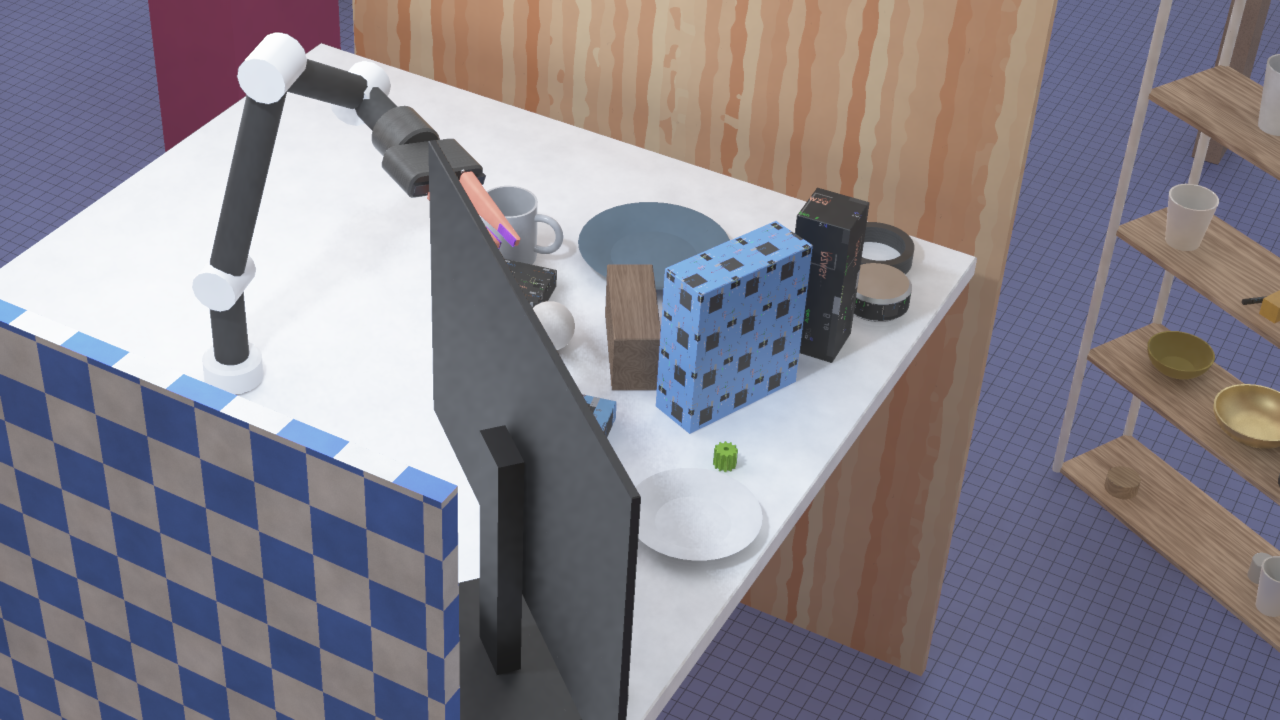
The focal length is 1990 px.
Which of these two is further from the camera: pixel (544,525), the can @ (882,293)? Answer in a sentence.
In terms of distance to the camera, between pixel (544,525) and the can @ (882,293) the larger belongs to the can @ (882,293).

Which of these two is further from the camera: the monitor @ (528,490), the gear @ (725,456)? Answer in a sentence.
In terms of distance to the camera, between the monitor @ (528,490) and the gear @ (725,456) the larger belongs to the gear.

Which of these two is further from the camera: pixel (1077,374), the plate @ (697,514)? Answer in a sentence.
In terms of distance to the camera, between pixel (1077,374) and the plate @ (697,514) the larger belongs to pixel (1077,374).

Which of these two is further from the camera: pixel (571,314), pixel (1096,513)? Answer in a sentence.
In terms of distance to the camera, between pixel (571,314) and pixel (1096,513) the larger belongs to pixel (1096,513).

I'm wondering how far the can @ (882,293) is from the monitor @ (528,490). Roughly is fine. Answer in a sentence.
The actual distance between the monitor @ (528,490) and the can @ (882,293) is close to 0.8 m.

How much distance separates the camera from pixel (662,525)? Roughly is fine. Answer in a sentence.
Pixel (662,525) sits 2.1 m from the camera.

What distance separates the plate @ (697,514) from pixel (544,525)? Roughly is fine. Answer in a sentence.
A straight line from the plate @ (697,514) to pixel (544,525) would be 0.4 m long.

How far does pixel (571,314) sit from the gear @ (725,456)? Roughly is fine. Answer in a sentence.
The estimated distance from pixel (571,314) to the gear @ (725,456) is 0.3 m.

